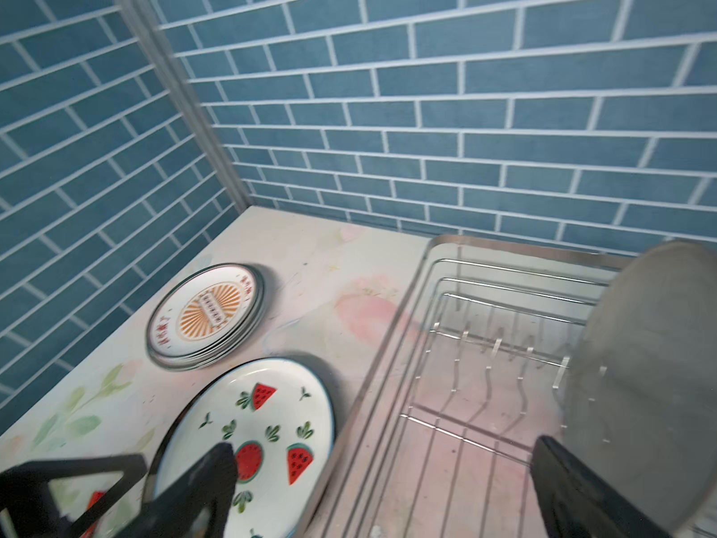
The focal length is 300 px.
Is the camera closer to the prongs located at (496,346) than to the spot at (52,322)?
yes
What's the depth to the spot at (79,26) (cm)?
About 53.4 centimeters.
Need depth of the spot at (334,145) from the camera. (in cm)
56.8 centimeters.
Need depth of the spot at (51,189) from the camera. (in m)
Roughly 0.534 meters from the viewpoint.
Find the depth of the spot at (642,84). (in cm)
I'd estimate 30.3 centimeters.
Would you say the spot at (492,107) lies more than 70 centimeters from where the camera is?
no
